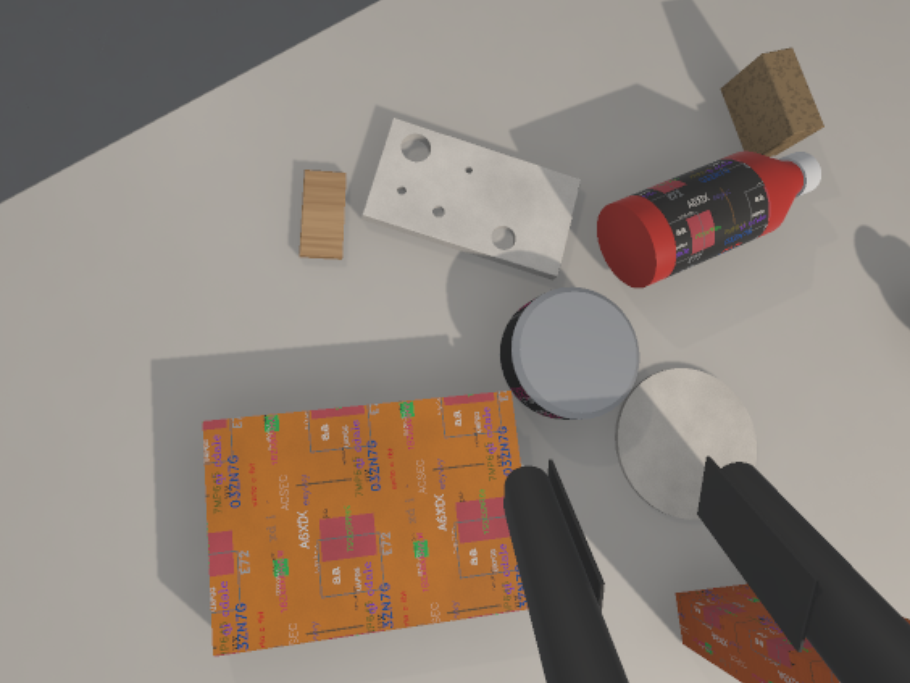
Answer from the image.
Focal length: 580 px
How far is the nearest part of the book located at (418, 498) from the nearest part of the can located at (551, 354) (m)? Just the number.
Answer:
0.007
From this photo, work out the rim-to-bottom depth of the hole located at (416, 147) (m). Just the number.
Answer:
0.009
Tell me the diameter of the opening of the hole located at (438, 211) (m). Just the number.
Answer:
0.009
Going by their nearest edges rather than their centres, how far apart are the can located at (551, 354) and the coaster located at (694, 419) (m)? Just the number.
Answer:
0.012
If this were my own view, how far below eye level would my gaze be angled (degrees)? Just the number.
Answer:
76
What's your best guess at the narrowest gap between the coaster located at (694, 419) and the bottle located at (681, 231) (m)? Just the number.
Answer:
0.062
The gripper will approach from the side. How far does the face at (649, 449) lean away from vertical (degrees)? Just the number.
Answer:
90
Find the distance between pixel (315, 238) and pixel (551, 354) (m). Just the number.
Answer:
0.171
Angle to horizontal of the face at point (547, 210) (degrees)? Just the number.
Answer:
0
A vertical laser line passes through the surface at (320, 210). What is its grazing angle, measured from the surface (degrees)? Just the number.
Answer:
90
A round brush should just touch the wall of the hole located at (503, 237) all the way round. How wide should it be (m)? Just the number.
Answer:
0.017
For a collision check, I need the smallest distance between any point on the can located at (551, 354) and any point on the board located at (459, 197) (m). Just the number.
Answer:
0.012
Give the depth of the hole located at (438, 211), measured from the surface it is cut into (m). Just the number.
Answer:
0.005
